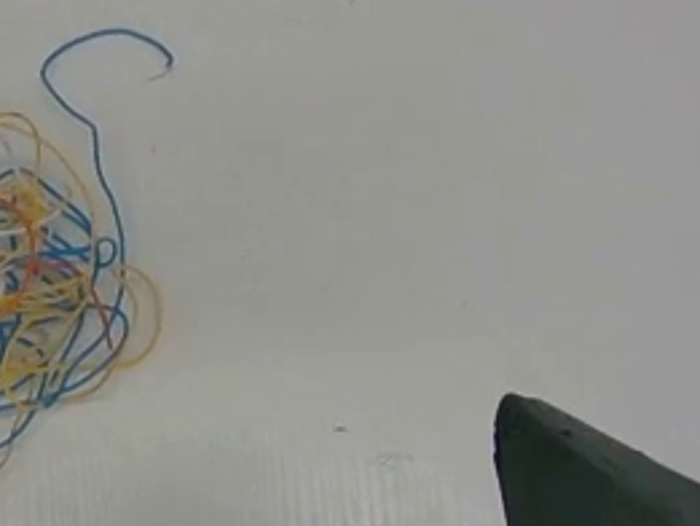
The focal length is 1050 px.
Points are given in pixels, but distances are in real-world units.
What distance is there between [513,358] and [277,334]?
9.9 centimetres

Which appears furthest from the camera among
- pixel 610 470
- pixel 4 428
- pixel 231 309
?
pixel 231 309

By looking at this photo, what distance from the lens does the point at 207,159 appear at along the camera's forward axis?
0.451 meters

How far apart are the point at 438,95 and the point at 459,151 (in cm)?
2.7

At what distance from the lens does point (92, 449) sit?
16.28 inches

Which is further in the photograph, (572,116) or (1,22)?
(572,116)

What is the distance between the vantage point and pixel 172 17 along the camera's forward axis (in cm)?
46.5

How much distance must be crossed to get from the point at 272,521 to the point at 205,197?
0.139 m

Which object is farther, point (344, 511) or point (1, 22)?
point (1, 22)

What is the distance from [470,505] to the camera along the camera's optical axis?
0.432 metres

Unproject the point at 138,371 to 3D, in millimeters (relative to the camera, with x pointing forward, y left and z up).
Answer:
(424, 88, -45)

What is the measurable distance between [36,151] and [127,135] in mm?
40

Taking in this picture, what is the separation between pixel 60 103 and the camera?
17.63 inches

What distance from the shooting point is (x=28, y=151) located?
1.444 ft

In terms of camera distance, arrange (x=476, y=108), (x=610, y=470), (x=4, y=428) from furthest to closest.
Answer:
1. (x=476, y=108)
2. (x=4, y=428)
3. (x=610, y=470)

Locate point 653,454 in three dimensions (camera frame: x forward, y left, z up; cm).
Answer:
(44.9, -12.3, -7.9)

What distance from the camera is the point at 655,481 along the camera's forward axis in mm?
112

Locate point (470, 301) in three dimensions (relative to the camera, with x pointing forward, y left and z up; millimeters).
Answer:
(454, -49, -17)

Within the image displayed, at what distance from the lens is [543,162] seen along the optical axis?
18.70 inches

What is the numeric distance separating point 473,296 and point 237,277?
0.329 feet

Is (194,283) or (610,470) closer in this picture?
(610,470)

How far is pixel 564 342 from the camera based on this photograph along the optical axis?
0.456m

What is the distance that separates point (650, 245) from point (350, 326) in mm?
136
